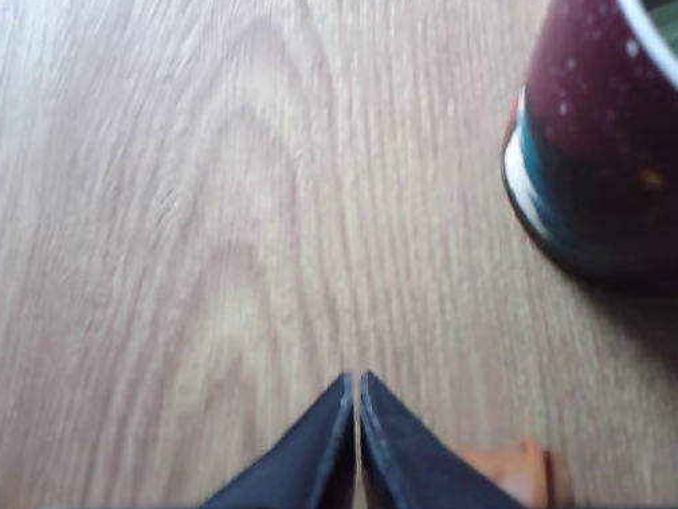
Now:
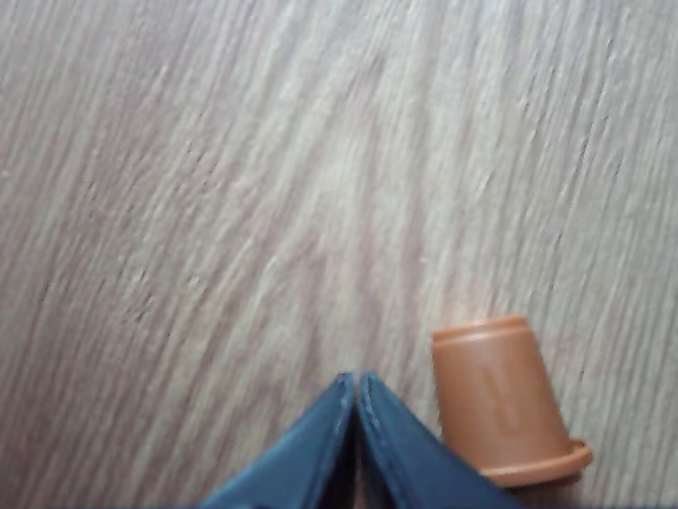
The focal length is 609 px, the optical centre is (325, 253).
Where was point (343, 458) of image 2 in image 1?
on the gripper
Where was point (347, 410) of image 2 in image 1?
on the gripper
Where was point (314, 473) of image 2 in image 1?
on the gripper
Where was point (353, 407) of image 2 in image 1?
on the gripper
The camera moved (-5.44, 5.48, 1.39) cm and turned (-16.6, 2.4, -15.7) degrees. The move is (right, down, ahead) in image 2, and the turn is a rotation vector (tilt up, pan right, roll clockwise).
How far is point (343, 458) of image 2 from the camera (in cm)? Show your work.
Same point in image 1: it moves with the camera, so can't triangulate
Depth by eye ≈ 11.0 cm
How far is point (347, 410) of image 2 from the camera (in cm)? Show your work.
Same point in image 1: it moves with the camera, so can't triangulate
Depth by eye ≈ 11.3 cm
